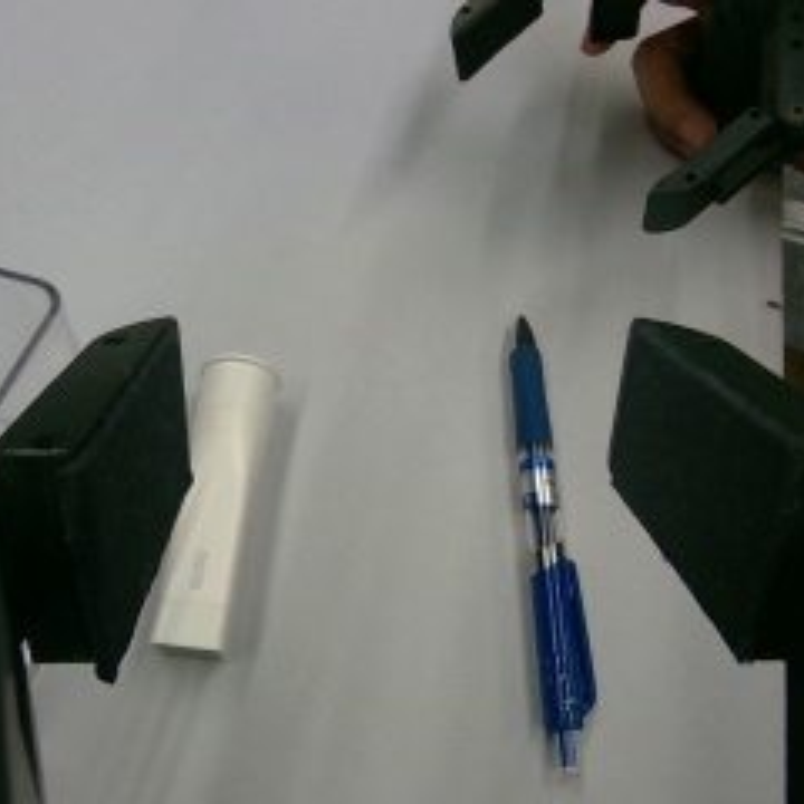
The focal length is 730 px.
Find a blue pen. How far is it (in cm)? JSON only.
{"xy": [561, 624], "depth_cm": 20.6}
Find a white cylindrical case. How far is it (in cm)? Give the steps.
Location: (229, 423)
Opposite edges: (185, 648), (245, 355)
Apparent size = √((245 - 185)² + (648 - 355)²) = 299 px
Actual size ≈ 8.8 cm
Depth = focal length · actual size / apparent size = 730 · 8.8 / 299 = 21.5 cm
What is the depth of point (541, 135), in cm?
32.5
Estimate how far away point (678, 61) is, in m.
0.297
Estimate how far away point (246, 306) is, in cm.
27.1
